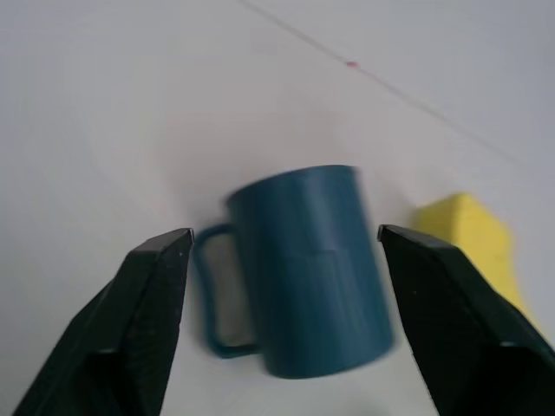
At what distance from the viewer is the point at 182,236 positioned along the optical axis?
0.092 m

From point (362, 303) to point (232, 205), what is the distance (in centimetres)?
7.2

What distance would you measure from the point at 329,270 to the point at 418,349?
65 millimetres

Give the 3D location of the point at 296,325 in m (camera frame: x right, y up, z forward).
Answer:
(0.010, -0.049, 0.142)

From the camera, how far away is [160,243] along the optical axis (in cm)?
8.1

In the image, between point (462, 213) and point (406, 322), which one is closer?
point (406, 322)

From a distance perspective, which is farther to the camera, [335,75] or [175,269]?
[335,75]

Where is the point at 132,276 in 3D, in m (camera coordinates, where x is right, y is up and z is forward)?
(-0.028, -0.013, 0.067)

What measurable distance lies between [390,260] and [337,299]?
0.174 ft

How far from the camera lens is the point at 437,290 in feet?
0.232

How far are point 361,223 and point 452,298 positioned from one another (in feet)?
0.316

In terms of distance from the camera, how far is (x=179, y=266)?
0.280 ft

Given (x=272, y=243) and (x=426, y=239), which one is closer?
(x=426, y=239)

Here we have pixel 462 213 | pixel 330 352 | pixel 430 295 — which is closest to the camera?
pixel 430 295

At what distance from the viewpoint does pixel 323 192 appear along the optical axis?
151 millimetres

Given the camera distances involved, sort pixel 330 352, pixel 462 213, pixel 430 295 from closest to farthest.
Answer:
1. pixel 430 295
2. pixel 330 352
3. pixel 462 213

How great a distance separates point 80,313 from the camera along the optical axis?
63mm

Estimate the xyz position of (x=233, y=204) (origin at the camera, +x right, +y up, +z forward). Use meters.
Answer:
(-0.018, 0.002, 0.160)

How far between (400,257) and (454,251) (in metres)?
0.016

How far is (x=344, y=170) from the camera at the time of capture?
16.4 centimetres

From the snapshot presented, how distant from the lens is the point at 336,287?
142 mm

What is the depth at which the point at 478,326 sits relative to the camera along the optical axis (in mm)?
59
